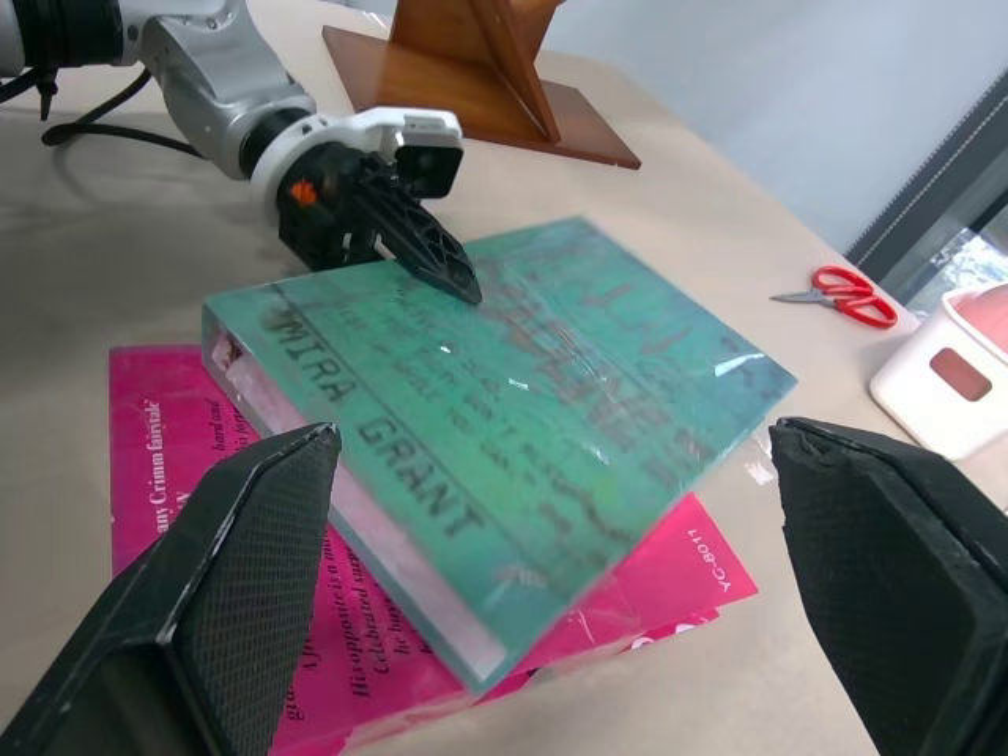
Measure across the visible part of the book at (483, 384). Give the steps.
Real size ≈ 16.1 cm
Edge pixels: (365, 265), (639, 540)
Size in pixels = √((639 − 365)² + (540 − 265)²) = 388 px
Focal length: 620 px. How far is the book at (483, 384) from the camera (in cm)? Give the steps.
Depth = focal length × real size ÷ size in pixels = 620 × 16.1 ÷ 388 = 25.7 cm
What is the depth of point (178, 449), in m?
0.223
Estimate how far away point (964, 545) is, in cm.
6.2
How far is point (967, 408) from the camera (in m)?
0.397
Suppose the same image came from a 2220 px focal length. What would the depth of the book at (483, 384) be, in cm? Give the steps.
Depth = focal length × real size ÷ size in pixels = 2220 × 16.1 ÷ 388 = 92.1 cm
